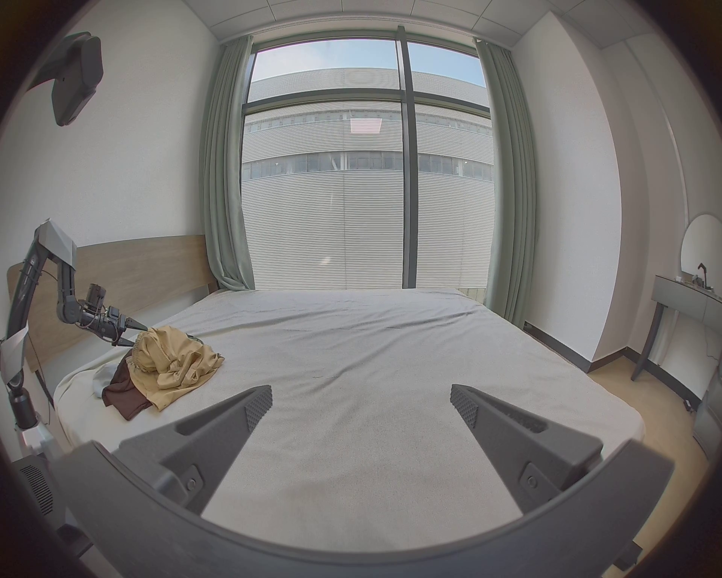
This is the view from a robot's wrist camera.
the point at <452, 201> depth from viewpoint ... 53.1 in.
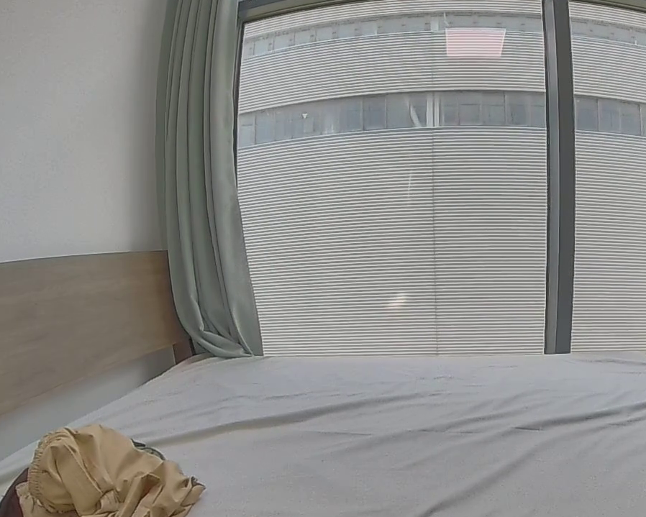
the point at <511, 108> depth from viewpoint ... 56.0 in.
